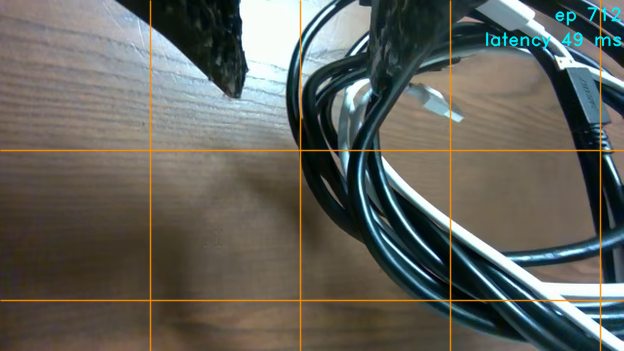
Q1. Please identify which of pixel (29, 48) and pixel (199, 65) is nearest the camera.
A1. Pixel (199, 65).

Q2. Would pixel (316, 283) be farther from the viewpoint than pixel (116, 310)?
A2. Yes.

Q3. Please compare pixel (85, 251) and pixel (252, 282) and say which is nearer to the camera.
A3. Pixel (85, 251).

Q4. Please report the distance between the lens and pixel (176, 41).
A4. 6.4 centimetres.

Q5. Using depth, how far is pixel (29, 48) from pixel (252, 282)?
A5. 18.4 centimetres.

